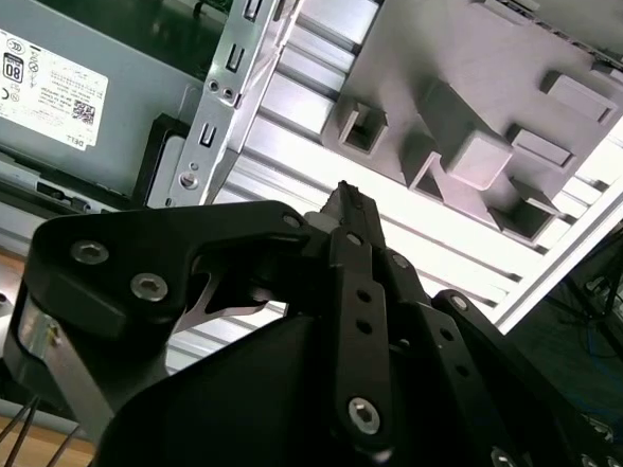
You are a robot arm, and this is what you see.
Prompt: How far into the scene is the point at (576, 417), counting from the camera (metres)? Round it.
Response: 0.09 metres.

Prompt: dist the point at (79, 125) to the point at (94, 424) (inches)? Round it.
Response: 7 inches.

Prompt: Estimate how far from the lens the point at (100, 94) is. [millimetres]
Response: 202 millimetres.

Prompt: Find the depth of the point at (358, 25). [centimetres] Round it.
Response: 32 centimetres.

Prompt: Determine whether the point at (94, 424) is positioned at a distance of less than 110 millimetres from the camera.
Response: Yes.

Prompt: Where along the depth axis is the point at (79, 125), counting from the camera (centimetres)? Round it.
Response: 21 centimetres.

